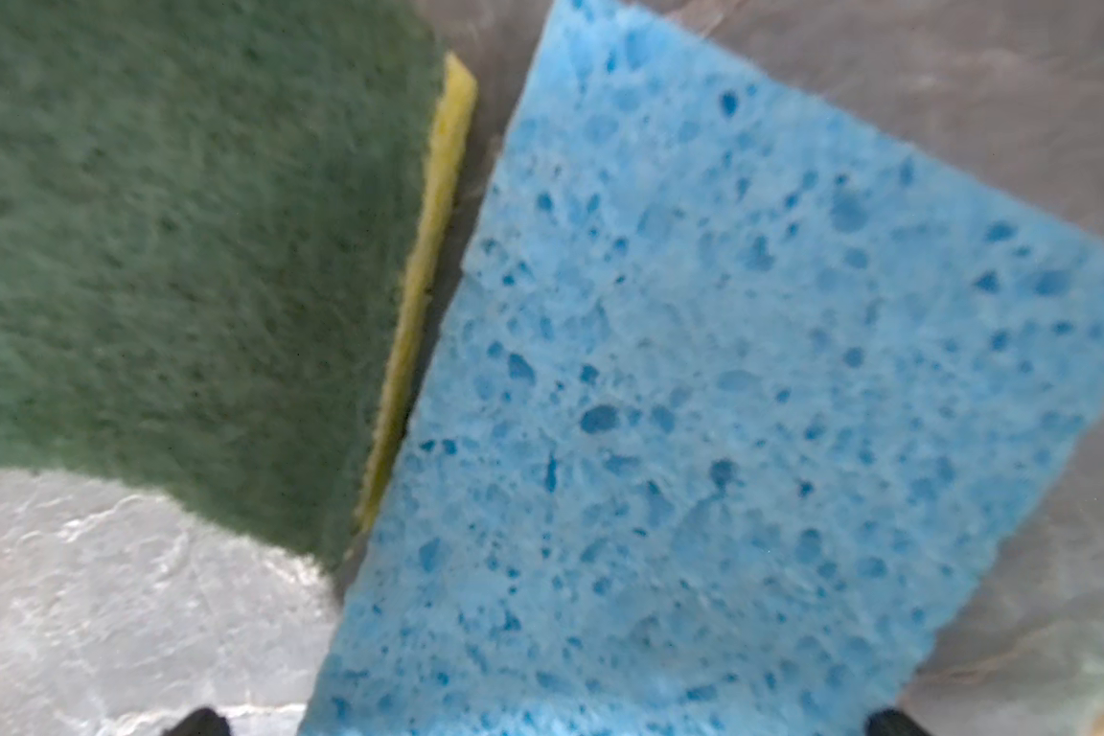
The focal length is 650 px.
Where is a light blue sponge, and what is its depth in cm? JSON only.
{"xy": [783, 356], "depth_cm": 7.8}
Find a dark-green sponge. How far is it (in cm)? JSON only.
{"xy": [55, 108], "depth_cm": 7.0}
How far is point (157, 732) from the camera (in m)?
0.125
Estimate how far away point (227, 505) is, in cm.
8.2
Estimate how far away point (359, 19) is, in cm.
6.7
